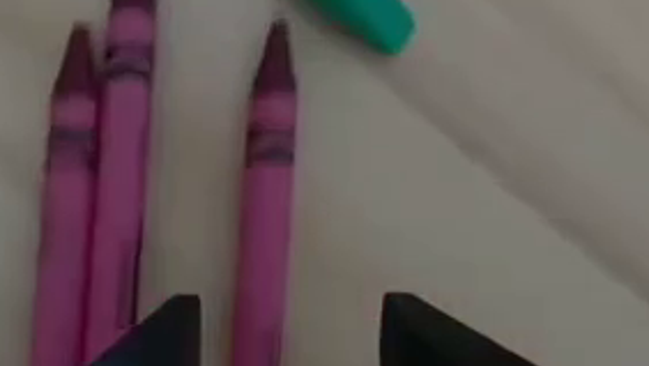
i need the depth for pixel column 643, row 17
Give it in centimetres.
It's about 15.3 cm away.
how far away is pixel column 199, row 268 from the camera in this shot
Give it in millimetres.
Close to 129 mm.
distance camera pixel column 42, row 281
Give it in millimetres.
About 118 mm.
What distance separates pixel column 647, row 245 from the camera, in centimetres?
That's 14.9 cm.
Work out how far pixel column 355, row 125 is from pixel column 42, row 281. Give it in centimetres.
Roughly 6.1 cm in a straight line.
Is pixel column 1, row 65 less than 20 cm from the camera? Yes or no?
yes
